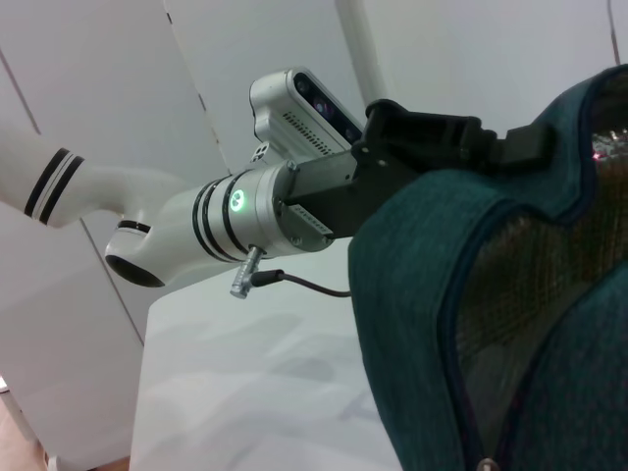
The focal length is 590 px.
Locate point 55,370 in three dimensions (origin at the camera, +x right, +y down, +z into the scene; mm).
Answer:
(-668, 334, 1511)

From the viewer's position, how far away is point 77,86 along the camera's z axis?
4.423ft

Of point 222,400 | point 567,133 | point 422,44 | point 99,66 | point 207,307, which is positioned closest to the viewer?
point 567,133

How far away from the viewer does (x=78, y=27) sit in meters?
1.308

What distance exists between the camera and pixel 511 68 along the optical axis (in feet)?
2.590

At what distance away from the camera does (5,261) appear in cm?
141.2

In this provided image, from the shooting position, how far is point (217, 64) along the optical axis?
1.318m

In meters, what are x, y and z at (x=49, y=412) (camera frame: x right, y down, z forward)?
(-0.697, 0.450, 1.543)

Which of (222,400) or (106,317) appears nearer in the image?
(222,400)

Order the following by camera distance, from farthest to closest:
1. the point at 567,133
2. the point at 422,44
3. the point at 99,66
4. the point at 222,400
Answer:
the point at 99,66, the point at 422,44, the point at 222,400, the point at 567,133

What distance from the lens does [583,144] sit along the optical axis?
0.201 metres

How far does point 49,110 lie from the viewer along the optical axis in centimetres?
136.2

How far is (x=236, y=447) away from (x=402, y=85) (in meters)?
0.922

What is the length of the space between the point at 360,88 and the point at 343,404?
3.480ft

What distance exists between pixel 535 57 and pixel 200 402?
0.568 metres

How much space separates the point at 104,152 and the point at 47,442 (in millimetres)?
786

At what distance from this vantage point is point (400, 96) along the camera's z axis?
1209 millimetres

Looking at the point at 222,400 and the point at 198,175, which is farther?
the point at 198,175

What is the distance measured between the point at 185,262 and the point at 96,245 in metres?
1.116

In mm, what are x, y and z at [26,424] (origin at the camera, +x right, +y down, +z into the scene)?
(-768, 487, 1565)

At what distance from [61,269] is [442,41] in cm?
102.3

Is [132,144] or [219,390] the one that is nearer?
[219,390]

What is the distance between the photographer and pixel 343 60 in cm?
132.2
